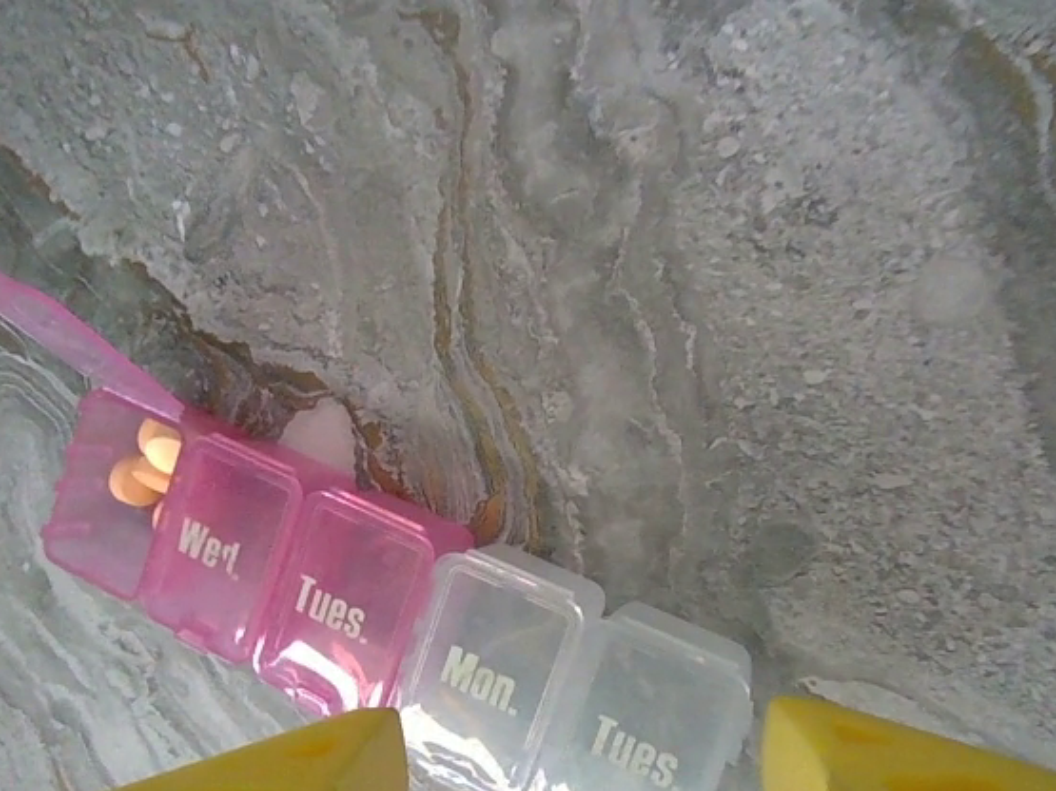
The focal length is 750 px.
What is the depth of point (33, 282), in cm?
18.1
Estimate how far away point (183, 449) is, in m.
0.145
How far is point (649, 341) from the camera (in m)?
0.142
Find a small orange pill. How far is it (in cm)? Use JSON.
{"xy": [126, 489], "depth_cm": 15.8}
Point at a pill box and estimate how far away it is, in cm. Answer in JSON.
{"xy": [651, 723], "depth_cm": 12.1}
